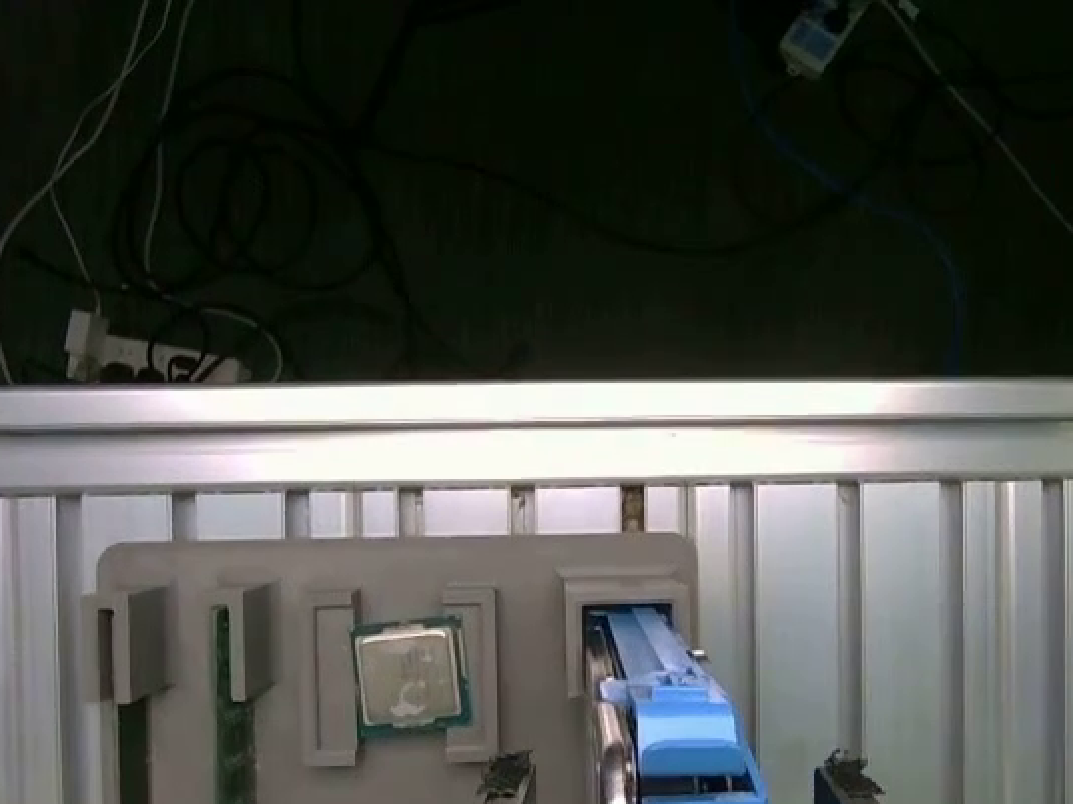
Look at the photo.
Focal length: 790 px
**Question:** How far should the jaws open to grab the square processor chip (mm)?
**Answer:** 37 mm.

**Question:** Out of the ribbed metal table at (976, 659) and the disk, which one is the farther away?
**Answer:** The ribbed metal table.

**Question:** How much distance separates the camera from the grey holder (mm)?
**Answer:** 265 mm.

